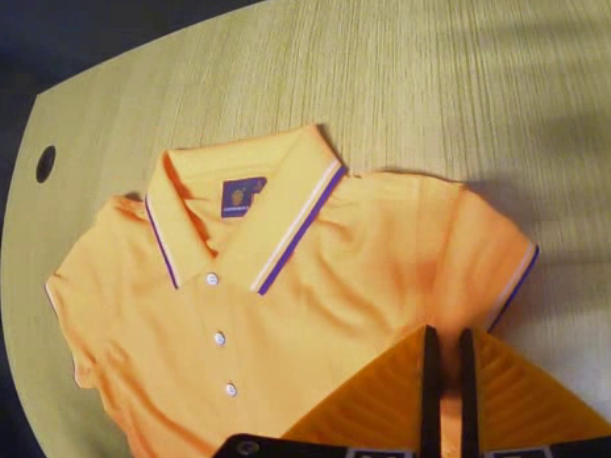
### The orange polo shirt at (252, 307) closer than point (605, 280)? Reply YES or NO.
NO

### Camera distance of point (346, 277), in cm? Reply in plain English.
Point (346, 277) sits about 25.9 centimetres away.

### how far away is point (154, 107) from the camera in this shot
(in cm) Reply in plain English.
It's about 39.4 centimetres away.

